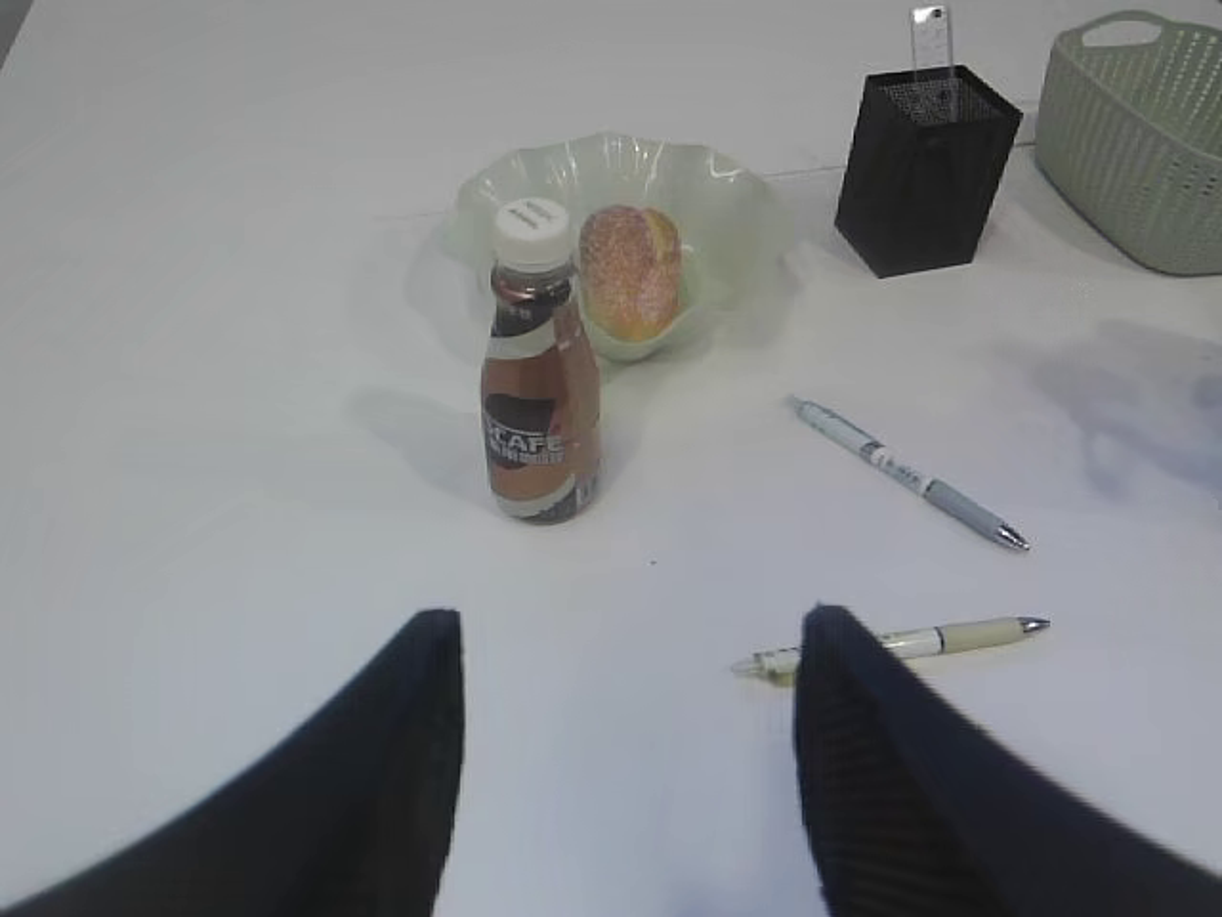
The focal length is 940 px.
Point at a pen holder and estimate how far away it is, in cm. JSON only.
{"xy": [936, 132], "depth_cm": 56.4}
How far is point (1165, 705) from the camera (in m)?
0.412
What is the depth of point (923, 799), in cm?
7.7
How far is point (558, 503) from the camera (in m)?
0.466
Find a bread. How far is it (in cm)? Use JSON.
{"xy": [631, 256], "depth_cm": 54.7}
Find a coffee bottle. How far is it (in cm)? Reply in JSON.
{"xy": [541, 371], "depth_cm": 41.1}
